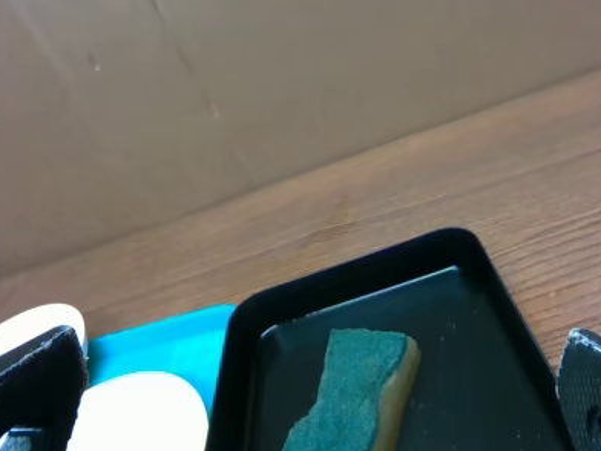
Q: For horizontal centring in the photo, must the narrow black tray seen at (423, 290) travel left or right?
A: Left.
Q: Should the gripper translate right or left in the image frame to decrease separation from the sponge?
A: Right.
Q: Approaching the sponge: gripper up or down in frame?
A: Down.
